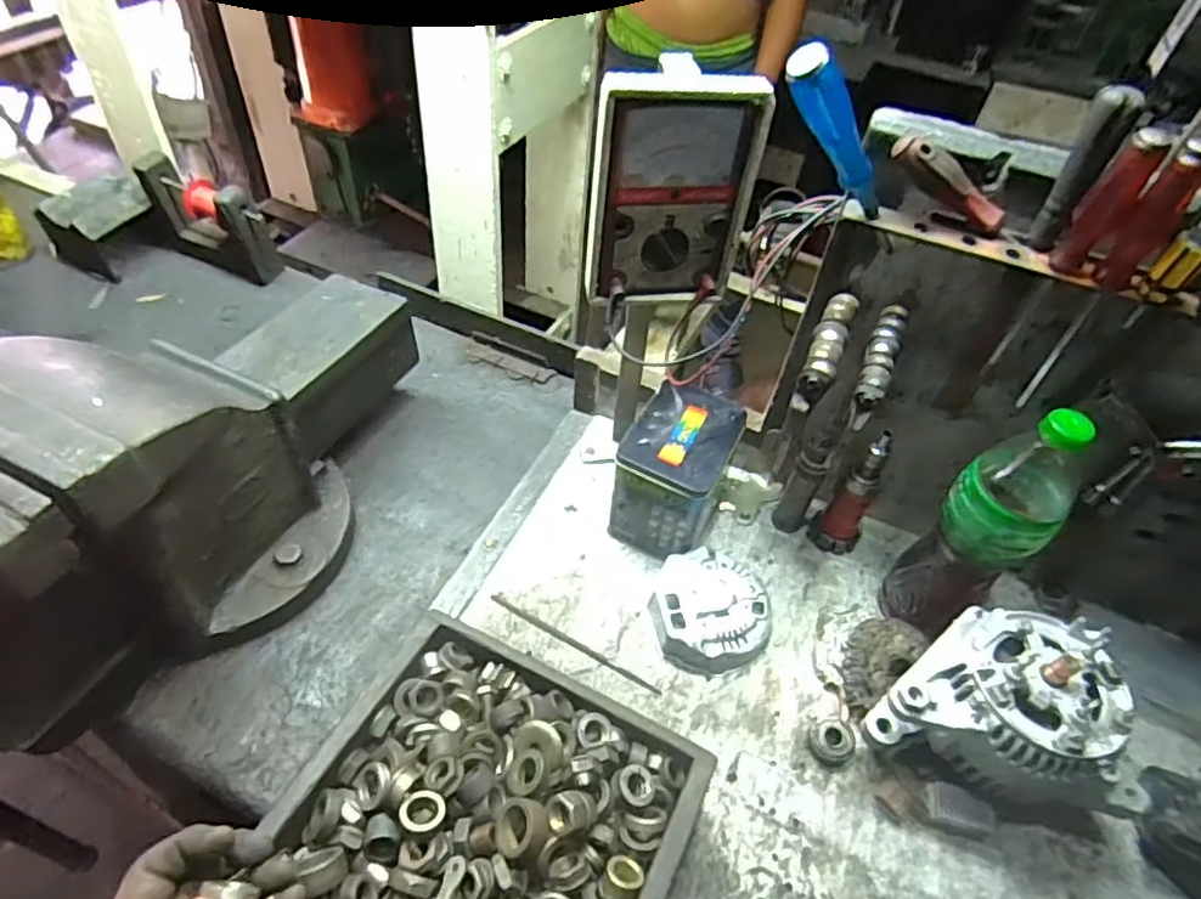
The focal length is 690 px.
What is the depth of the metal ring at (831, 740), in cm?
58.6
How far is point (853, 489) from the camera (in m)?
0.668
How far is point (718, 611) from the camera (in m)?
0.638
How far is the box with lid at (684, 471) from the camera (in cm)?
70.3
